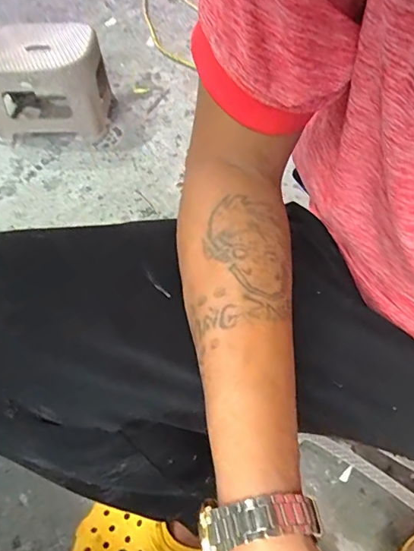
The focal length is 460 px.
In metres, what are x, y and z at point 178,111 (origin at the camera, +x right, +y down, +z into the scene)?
(-0.074, -0.424, 1.201)

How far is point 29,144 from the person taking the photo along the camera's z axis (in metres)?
1.086

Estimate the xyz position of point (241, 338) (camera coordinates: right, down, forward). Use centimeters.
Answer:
(1.8, 3.4, 24.8)

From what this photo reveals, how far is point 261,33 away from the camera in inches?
9.72

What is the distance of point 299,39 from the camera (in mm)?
242

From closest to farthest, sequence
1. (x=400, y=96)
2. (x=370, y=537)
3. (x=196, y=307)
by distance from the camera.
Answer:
(x=400, y=96) → (x=196, y=307) → (x=370, y=537)

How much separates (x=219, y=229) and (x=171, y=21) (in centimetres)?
153.7

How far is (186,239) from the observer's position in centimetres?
29.7

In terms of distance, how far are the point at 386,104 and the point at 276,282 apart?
0.355ft

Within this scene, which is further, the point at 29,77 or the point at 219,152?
the point at 29,77

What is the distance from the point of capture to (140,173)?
1.037m

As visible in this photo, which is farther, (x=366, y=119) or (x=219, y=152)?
(x=219, y=152)

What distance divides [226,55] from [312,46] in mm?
48

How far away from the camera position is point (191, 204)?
30.9 cm

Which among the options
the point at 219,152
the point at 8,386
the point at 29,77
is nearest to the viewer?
the point at 8,386

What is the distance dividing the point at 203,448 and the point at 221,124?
27.1cm

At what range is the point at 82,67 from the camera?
104.2 cm

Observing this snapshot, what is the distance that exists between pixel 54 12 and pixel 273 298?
1.890m

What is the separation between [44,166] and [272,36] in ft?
2.966

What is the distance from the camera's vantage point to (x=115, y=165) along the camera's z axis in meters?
1.044

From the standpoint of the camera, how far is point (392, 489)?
57.0 centimetres

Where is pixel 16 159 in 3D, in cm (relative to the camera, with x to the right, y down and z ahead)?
(-43.9, -26.8, 104.4)

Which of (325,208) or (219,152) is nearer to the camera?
(219,152)
